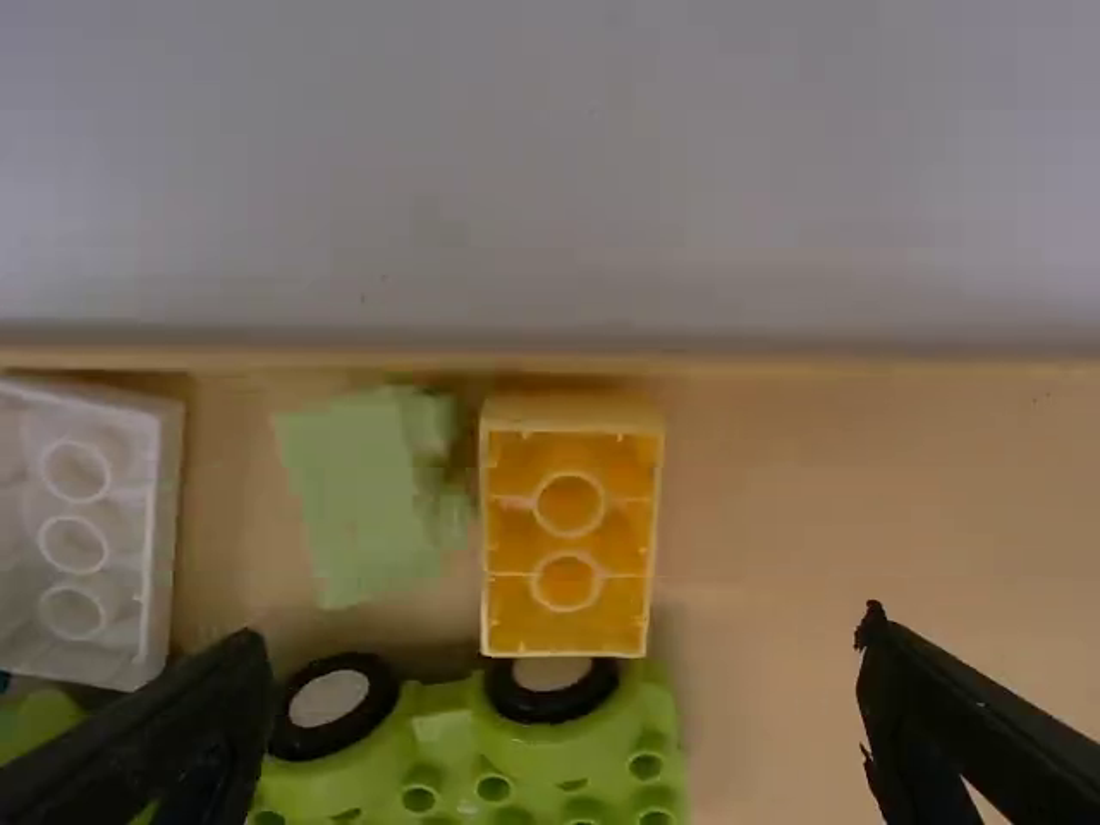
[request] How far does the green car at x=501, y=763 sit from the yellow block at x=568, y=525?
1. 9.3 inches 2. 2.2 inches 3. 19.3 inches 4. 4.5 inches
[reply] 2
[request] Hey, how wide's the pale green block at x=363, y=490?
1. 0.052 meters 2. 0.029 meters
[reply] 2
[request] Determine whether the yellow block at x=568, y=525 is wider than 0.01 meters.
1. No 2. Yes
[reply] 2
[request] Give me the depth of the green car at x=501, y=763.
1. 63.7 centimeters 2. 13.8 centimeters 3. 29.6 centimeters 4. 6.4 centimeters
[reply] 2
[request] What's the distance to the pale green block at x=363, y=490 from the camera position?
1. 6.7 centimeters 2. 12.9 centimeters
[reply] 2
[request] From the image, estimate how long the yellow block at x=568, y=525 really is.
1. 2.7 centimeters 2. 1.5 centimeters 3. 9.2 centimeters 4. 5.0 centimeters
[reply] 4
